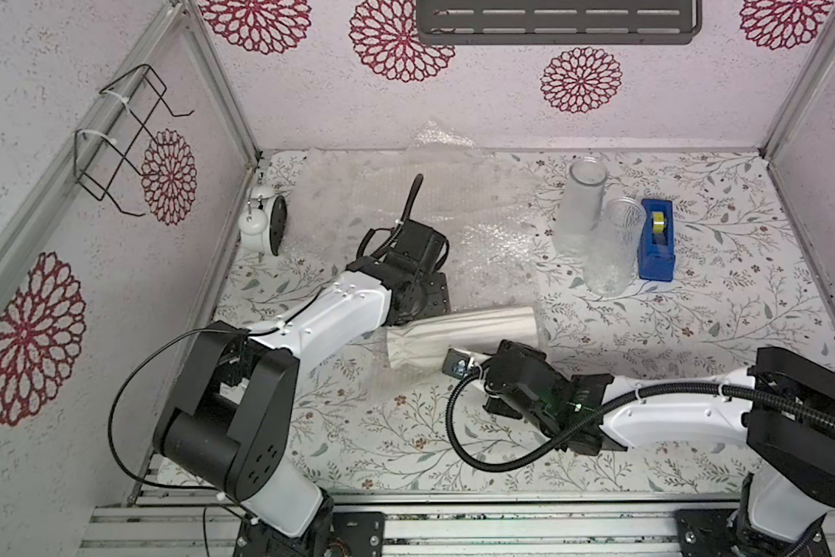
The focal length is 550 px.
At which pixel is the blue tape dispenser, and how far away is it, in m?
(656, 258), 0.981 m
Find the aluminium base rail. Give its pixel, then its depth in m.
(126, 535), 0.768 m
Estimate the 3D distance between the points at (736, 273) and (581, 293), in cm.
29.9
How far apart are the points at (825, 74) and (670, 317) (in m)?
0.58
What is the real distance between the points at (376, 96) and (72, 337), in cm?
67.0
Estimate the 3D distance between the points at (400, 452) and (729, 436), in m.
0.51
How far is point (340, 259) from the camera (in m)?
1.05
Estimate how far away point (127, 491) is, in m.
0.85
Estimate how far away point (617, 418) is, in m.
0.58
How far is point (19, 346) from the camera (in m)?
0.66
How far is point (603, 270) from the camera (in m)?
0.95
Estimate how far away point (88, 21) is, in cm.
77.5
